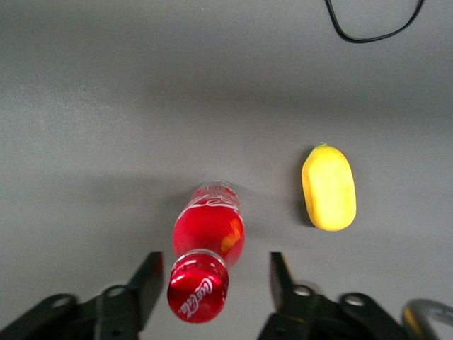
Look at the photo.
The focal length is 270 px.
Query: Width across the lemon, please.
Options: 84 millimeters | 47 millimeters
Result: 47 millimeters
Query: Compute the real length of the lemon.
Options: 19 millimeters | 85 millimeters | 40 millimeters | 182 millimeters
Result: 85 millimeters
Query: How far from the camera would you say the lemon is?
Options: 1207 millimeters | 725 millimeters | 262 millimeters | 436 millimeters
Result: 262 millimeters
